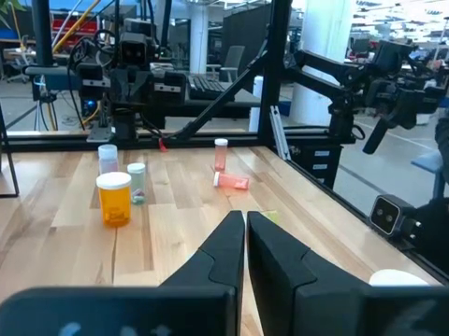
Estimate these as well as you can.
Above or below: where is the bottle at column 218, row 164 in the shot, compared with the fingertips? Above
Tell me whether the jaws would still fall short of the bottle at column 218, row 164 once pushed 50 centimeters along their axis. No
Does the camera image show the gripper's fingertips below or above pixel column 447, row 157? Below
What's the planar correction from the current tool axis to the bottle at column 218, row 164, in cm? left 1, then down 10
